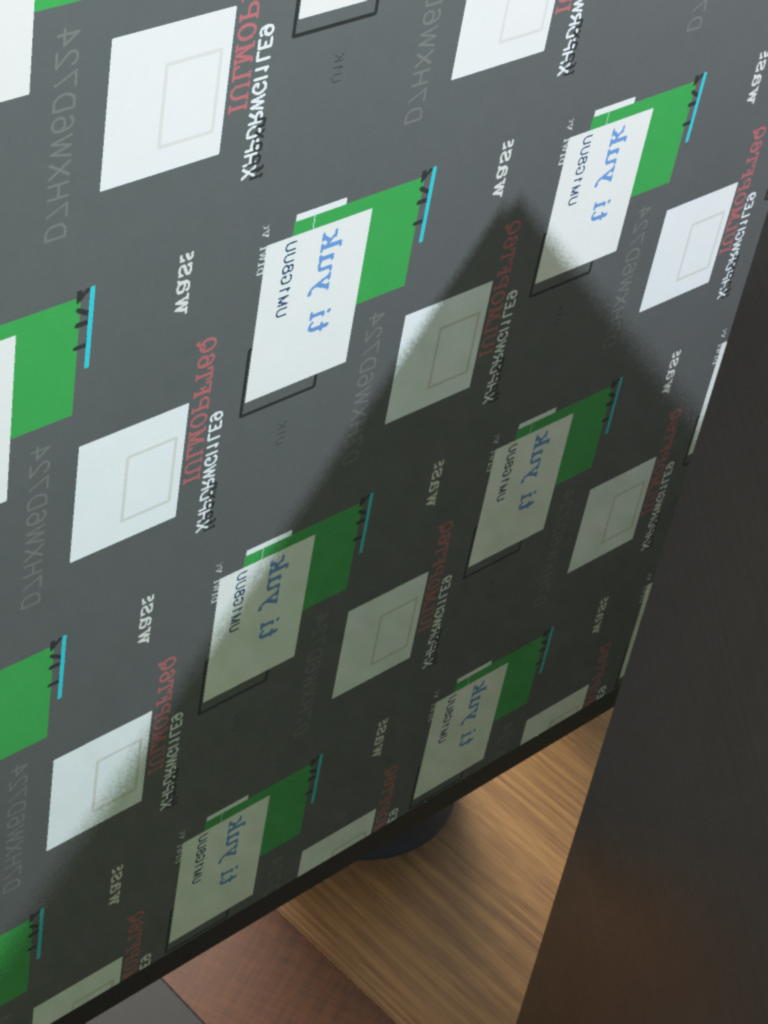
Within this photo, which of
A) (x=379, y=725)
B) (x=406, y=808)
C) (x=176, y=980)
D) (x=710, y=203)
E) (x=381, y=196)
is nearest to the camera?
(x=381, y=196)

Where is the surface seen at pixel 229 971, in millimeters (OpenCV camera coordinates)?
(-57, 168, 791)

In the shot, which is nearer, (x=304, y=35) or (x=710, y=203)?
(x=304, y=35)

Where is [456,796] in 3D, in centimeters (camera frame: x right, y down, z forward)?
(2.4, 9.3, 70.3)

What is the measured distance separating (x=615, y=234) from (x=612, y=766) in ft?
0.459

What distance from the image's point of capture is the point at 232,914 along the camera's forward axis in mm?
640

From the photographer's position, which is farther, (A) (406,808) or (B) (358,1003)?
(B) (358,1003)

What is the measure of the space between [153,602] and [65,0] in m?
0.172

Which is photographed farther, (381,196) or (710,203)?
(710,203)

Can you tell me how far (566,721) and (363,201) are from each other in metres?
0.288

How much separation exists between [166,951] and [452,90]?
0.272 metres

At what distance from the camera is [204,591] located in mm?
532

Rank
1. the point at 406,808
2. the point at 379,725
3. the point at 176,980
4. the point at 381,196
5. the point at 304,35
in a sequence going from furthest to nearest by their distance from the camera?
1. the point at 176,980
2. the point at 406,808
3. the point at 379,725
4. the point at 381,196
5. the point at 304,35

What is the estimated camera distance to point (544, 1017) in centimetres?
61.4

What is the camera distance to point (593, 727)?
3.014ft

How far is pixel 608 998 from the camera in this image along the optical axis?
54.6 centimetres

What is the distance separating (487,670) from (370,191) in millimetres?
218

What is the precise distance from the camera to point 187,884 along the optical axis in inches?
24.03

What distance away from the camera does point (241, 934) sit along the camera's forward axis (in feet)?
2.641

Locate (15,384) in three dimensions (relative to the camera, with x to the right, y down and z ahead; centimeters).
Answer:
(-7.5, -2.6, 44.1)

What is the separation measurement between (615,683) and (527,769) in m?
0.163

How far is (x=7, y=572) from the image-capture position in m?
0.474

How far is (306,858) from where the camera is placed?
25.69 inches
